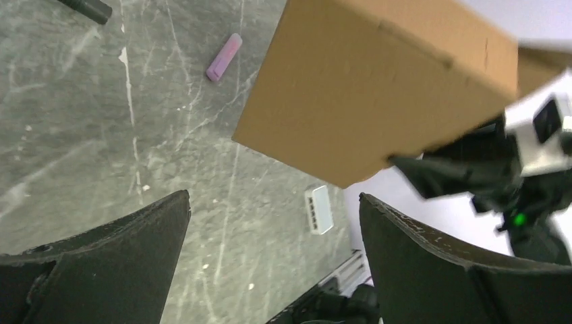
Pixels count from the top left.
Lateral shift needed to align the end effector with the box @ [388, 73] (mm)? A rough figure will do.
right: 84 mm
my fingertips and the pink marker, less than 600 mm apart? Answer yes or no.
yes
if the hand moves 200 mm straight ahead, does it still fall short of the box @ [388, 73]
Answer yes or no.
no
